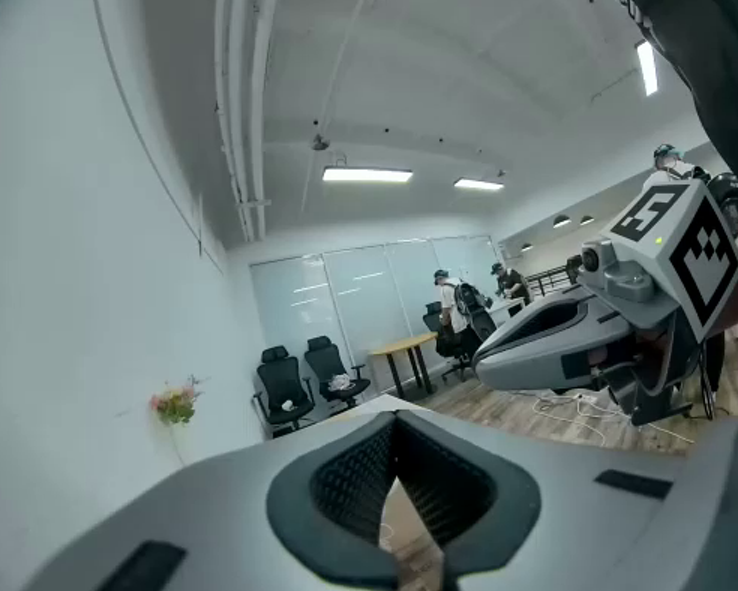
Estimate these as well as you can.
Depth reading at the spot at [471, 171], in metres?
3.88 meters

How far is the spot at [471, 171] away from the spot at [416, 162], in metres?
1.36 meters

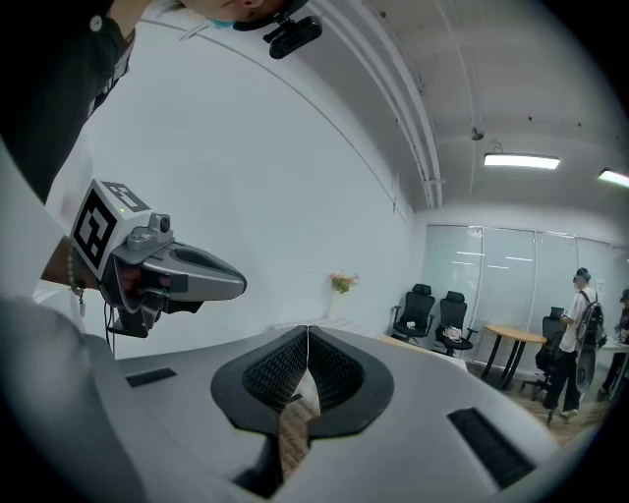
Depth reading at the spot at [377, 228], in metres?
1.48 meters

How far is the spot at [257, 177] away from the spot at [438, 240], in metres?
3.08 meters

